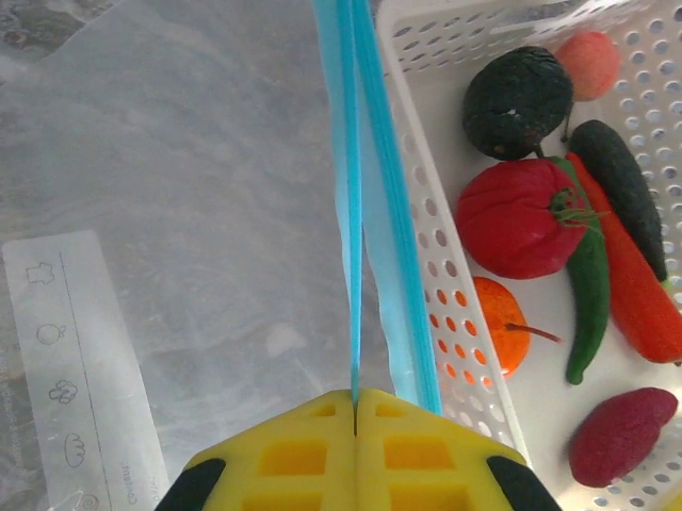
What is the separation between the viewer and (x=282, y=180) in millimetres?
231

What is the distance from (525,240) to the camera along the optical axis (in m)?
0.222

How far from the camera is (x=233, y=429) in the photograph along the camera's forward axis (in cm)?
21.4

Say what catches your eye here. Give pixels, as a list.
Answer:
- zipper (352,213)

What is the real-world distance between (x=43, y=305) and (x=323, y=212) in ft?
0.466

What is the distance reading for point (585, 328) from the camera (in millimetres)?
304

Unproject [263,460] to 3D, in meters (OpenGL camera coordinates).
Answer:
(-0.013, -0.033, -0.066)

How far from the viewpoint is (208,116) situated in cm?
21.7

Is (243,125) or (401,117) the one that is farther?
(243,125)

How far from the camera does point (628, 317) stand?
309 mm

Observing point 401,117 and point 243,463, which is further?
point 401,117

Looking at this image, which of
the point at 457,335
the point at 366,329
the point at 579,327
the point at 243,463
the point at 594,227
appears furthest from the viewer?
the point at 579,327

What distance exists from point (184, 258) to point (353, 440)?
0.543 ft

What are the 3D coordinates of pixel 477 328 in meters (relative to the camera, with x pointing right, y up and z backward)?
(0.057, -0.031, -0.181)

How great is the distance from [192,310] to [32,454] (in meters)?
0.089

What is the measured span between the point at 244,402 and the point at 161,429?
0.041m

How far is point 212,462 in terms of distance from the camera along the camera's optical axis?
6.3cm

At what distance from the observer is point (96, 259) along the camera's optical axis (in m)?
0.193
